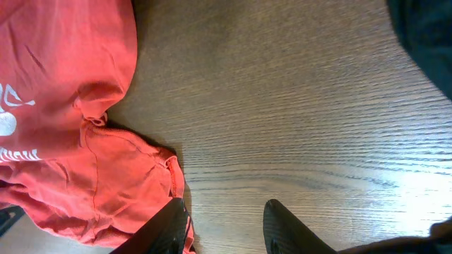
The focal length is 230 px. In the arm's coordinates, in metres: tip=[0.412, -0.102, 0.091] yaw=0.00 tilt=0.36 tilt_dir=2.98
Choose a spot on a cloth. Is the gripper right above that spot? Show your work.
Cloth: at (90, 180)
Where the gripper would land: (268, 127)
Gap right in the image ≈ -0.210 m
Gap up in the image ≈ -0.098 m
Image right, in the arm's axes = (cos(yaw), sin(yaw)) = (cos(0.00), sin(0.00)) = (1.000, 0.000)
Image up, in the arm's axes = (-sin(yaw), cos(yaw)) = (0.000, 1.000)
Move = gap right × image right + gap up × image up = -0.210 × (1.000, 0.000) + (-0.098) × (0.000, 1.000) = (-0.210, -0.098) m
Target = tip + move = (0.412, -0.102) + (-0.210, -0.098) = (0.202, -0.200) m
Distance to move = √((-0.210)² + (-0.098)²) = 0.232 m
Lined up (within 0.02 m)? 0.232 ≥ 0.02, so no
